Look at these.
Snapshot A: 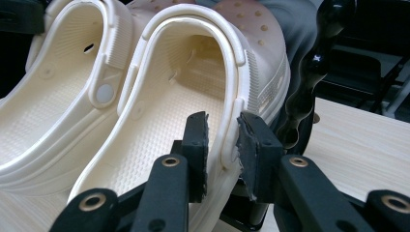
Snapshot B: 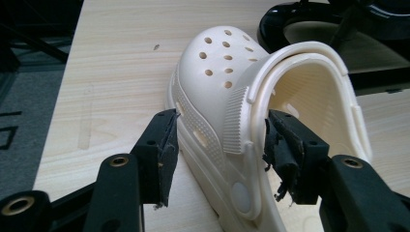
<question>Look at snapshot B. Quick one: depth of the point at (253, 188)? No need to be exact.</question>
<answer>0.09 m, roughly.</answer>
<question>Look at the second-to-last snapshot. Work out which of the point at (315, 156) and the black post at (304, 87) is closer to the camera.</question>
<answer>The black post at (304, 87) is closest.</answer>
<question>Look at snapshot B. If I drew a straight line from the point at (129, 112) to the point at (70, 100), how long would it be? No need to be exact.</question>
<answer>Roughly 0.06 m in a straight line.</answer>
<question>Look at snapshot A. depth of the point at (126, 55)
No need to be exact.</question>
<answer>It's roughly 0.17 m from the lens.</answer>
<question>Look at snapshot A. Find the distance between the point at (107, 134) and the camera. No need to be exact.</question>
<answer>Looks like 0.18 m.</answer>
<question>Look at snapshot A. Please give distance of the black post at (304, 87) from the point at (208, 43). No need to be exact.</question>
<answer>I'd say 0.12 m.</answer>
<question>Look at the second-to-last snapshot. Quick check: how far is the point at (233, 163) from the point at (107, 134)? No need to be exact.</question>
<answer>Best guess: 0.12 m.</answer>
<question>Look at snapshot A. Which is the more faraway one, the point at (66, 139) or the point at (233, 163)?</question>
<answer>Farther: the point at (66, 139)</answer>
